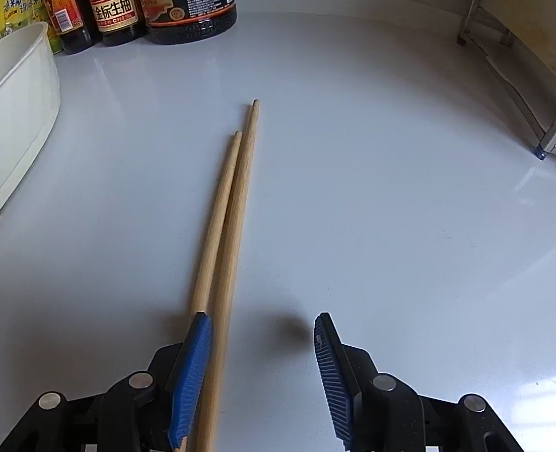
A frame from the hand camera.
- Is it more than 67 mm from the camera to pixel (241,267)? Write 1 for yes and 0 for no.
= 1
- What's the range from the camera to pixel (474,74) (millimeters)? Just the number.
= 261
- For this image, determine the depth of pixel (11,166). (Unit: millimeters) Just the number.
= 148
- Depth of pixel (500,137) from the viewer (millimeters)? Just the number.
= 204
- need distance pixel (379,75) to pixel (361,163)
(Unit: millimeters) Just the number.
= 116
